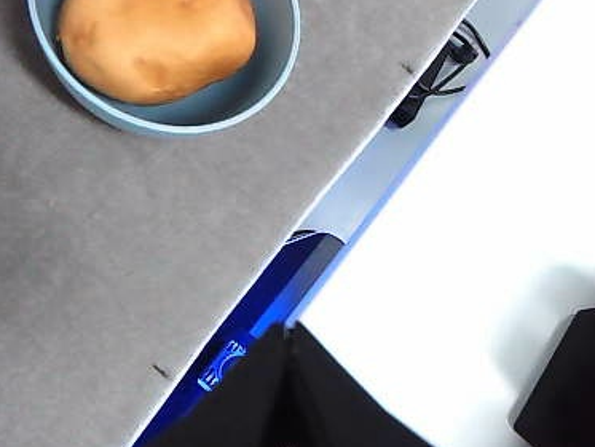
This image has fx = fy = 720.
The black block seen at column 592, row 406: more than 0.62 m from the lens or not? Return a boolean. false
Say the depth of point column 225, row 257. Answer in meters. The camera sees point column 225, row 257 at a depth of 0.358 m.
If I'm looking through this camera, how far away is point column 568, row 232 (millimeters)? The camera is separated from point column 568, row 232 by 437 mm.
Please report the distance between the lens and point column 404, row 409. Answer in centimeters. Point column 404, row 409 appears at a camera distance of 37.6 cm.
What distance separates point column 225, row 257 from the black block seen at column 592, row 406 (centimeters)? distance from point column 225, row 257 to the black block seen at column 592, row 406 is roughly 21.7 cm
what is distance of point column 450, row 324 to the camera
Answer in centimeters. Point column 450, row 324 lies at roughly 39.6 cm from the camera.
